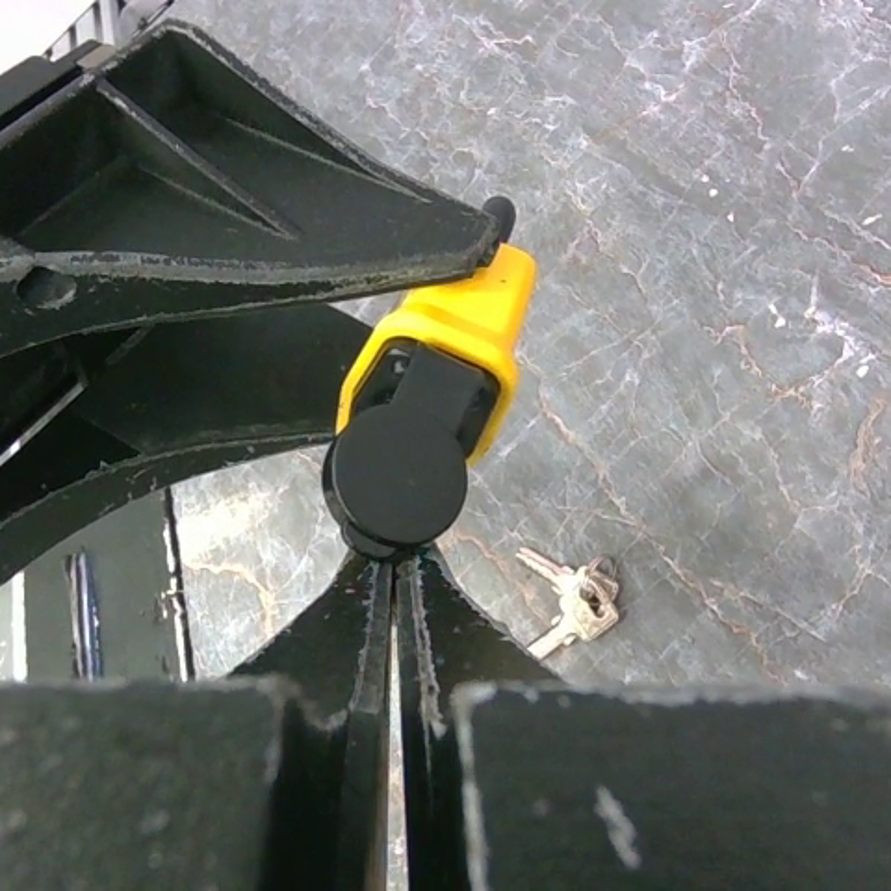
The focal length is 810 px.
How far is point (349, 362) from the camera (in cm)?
19.6
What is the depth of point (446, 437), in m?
0.127
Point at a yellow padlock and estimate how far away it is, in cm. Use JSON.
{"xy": [459, 316], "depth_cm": 14.5}
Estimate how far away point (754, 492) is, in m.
0.261
